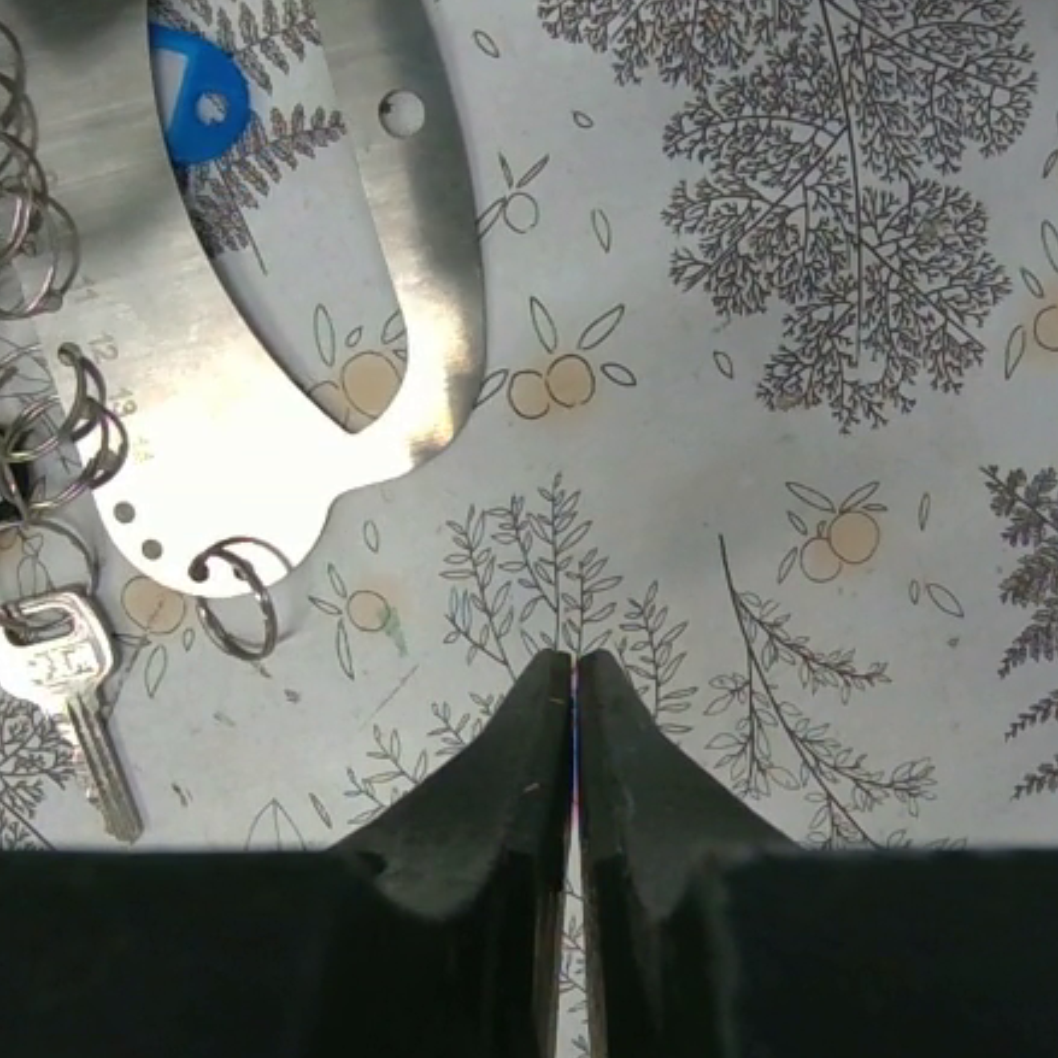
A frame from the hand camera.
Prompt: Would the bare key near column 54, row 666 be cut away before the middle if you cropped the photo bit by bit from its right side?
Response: No

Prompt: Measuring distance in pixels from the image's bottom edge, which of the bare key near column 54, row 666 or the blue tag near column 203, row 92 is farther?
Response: The blue tag

